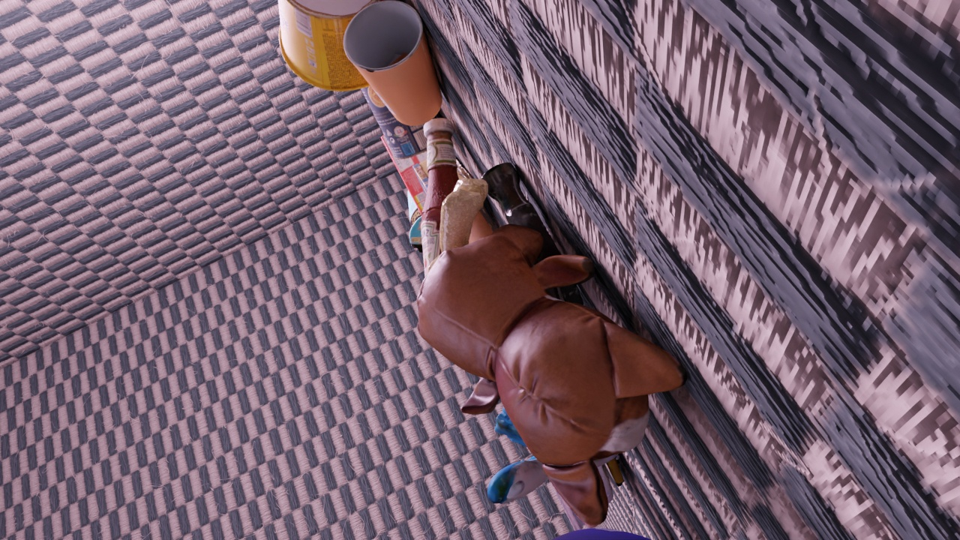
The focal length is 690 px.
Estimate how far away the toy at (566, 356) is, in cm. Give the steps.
Edge pixels: (440, 257), (639, 441)
True span: about 18.2 cm
Apparent span = sqrt((639 - 440)^2 + (441 - 257)^2) = 271 px
Depth = focal length * true span / apparent span = 690 * 18.2 / 271 = 46.3 cm
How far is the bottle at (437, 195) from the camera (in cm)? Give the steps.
Edge pixels: (433, 118), (428, 269)
True span: about 17.0 cm
Apparent span = sqrt((433 - 428)^2 + (269 - 118)^2) = 151 px
Depth = focal length * true span / apparent span = 690 * 17.0 / 151 = 77.7 cm
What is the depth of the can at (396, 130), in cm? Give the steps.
Edge pixels: (368, 88), (401, 158)
True span: about 9.8 cm
Apparent span = sqrt((401 - 368)^2 + (158 - 88)^2) = 77 px
Depth = focal length * true span / apparent span = 690 * 9.8 / 77 = 87.8 cm
